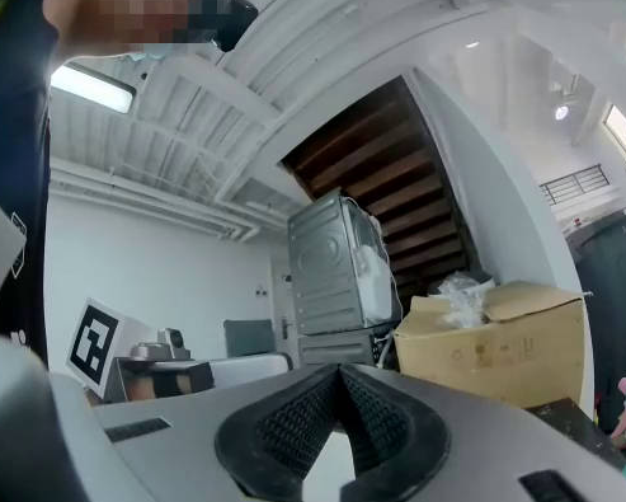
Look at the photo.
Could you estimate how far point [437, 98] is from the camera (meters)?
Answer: Roughly 0.933m
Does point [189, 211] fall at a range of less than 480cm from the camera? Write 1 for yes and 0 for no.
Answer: 1
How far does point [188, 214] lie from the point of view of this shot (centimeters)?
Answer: Roughly 208.2cm
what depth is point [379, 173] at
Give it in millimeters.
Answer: Roughly 1733mm
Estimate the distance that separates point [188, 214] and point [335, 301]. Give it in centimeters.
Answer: Roughly 202.7cm
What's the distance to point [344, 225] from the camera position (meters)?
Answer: Roughly 1.061m
